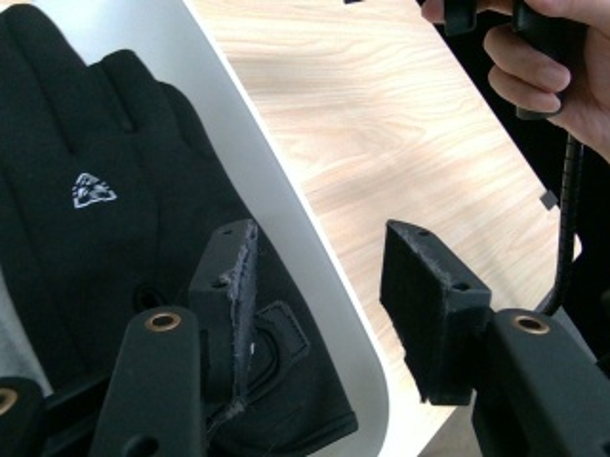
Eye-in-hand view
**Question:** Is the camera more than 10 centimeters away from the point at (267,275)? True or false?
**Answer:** true

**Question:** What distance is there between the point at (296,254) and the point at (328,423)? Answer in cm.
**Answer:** Looks like 8.2 centimeters.

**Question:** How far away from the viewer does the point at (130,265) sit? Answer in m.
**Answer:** I'd estimate 0.147 meters.

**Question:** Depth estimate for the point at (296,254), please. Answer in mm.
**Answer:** Roughly 210 millimeters.

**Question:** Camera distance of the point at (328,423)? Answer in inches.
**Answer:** It's about 6.2 inches away.

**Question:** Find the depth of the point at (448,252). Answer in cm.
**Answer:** I'd estimate 8.9 centimeters.

